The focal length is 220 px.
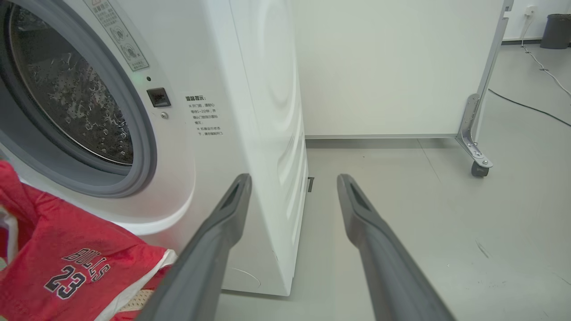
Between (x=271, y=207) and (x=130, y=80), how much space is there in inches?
9.87

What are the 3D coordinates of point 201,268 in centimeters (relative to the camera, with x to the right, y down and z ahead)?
(-2.4, 2.7, 6.3)

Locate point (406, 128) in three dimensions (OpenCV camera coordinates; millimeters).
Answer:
(473, -179, 837)

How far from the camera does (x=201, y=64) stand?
0.674ft

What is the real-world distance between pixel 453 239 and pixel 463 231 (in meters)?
0.043

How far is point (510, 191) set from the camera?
0.660 metres

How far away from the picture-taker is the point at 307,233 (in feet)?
2.139

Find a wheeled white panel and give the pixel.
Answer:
[479, 167]

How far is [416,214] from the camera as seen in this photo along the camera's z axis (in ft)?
2.133

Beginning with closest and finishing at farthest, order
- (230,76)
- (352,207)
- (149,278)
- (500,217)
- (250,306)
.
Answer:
(352,207)
(230,76)
(149,278)
(250,306)
(500,217)

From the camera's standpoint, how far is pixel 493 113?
1.078 metres

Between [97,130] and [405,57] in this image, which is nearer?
[97,130]

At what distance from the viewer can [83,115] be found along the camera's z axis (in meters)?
0.419

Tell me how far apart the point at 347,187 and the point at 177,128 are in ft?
0.798

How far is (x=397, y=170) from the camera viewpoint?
0.821m

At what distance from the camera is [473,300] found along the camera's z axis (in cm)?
44.8

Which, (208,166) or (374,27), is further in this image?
(374,27)

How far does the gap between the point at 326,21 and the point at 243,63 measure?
58.4 cm
